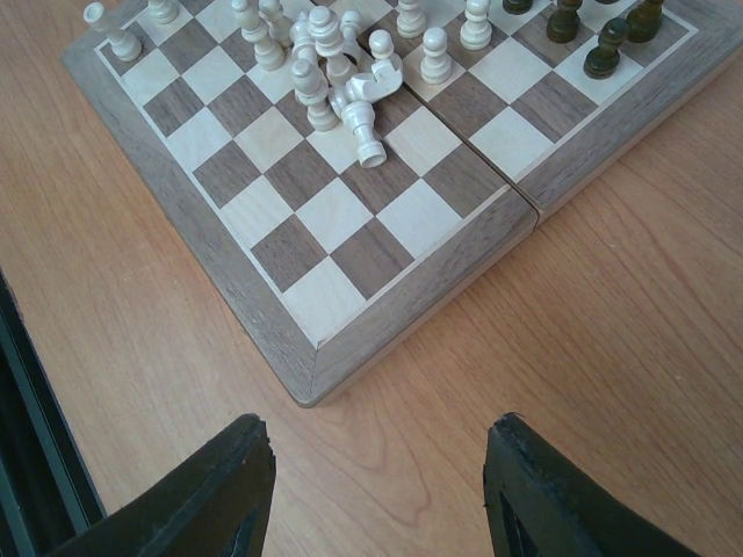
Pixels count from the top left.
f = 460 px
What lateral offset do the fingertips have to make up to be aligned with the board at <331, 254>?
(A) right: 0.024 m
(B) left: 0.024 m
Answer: B
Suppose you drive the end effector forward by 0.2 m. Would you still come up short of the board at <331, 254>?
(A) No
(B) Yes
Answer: A
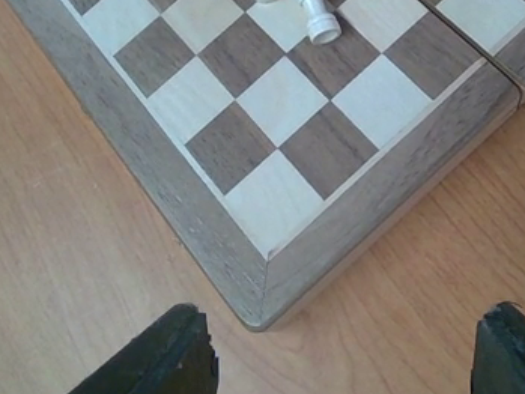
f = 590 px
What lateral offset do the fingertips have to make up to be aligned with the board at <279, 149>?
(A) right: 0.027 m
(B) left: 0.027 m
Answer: B
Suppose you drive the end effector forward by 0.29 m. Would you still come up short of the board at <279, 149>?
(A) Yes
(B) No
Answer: B
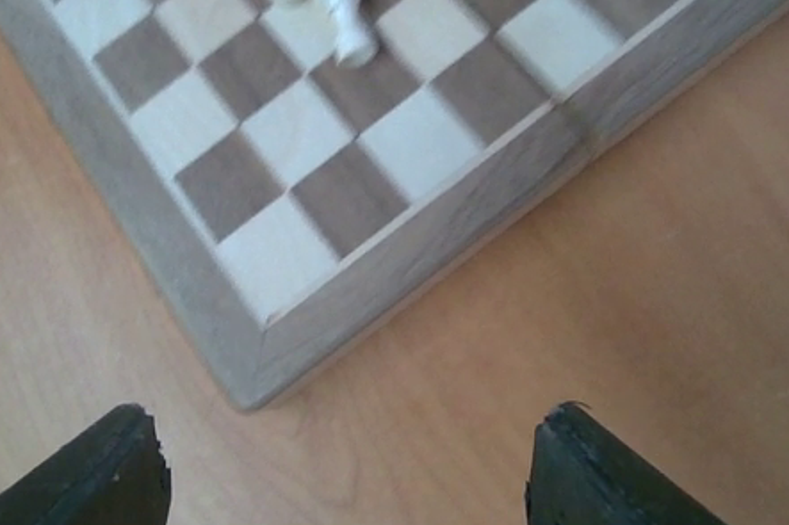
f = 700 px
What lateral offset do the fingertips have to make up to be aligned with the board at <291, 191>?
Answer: Left: 0.019 m
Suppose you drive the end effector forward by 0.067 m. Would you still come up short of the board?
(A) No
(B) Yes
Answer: B
